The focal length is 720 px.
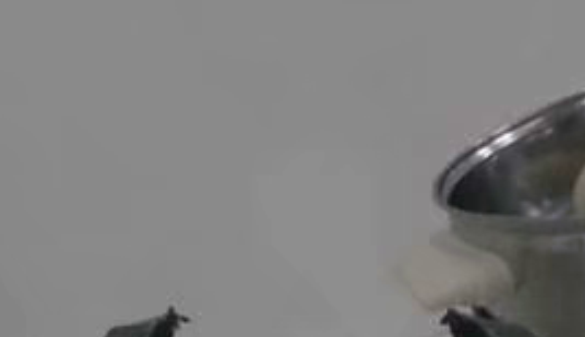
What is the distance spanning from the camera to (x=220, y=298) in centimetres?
72.2

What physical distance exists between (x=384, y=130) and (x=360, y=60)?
0.07 meters

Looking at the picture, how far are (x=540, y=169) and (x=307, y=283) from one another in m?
0.30

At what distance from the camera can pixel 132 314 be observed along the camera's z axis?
714mm

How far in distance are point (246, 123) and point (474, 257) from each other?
14.34 inches

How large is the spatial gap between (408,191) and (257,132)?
0.534ft

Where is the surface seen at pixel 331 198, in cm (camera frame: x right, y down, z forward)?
(3.8, 2.9, 71.7)

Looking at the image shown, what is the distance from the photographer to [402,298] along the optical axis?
2.438ft

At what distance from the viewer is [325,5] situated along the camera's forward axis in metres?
0.69

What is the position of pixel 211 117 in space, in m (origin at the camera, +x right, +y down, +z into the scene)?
(-0.078, -0.049, 0.691)

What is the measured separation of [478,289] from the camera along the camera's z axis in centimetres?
35.7

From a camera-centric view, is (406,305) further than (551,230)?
Yes

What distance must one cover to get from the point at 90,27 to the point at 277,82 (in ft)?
0.60

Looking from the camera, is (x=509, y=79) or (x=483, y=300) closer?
(x=483, y=300)

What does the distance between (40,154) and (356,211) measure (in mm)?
311

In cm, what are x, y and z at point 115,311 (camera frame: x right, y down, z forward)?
(-17.7, 14.2, 71.2)

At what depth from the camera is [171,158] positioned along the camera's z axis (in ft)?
2.28

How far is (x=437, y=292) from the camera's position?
0.36 metres

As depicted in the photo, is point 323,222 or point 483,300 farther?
point 323,222

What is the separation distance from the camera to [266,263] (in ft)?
2.37

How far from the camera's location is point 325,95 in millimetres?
700
